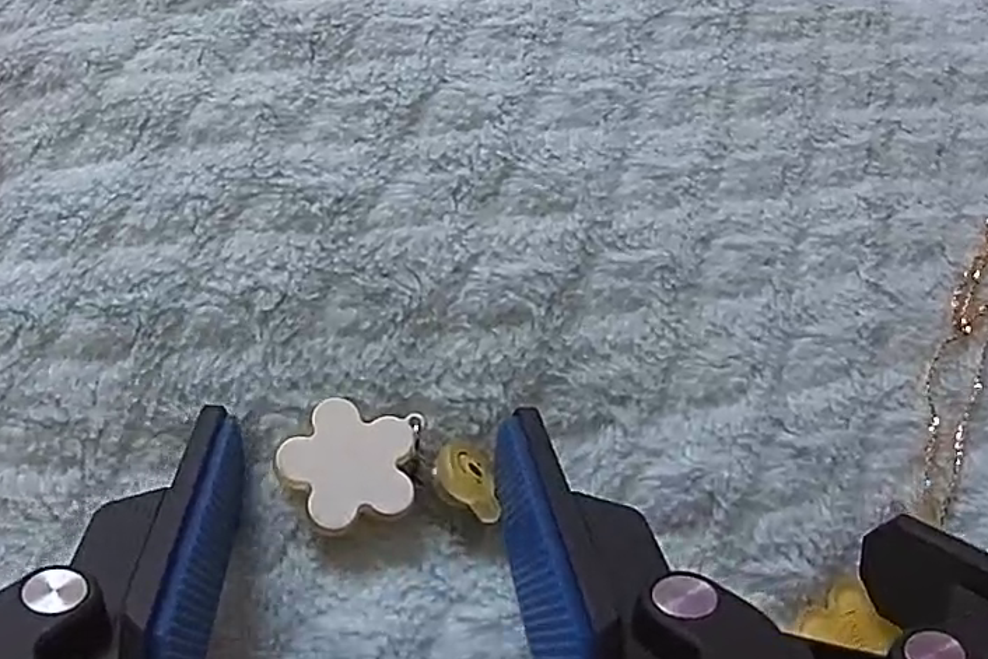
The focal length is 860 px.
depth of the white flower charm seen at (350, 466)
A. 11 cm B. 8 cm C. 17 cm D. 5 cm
A
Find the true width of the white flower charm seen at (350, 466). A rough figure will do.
2 cm.
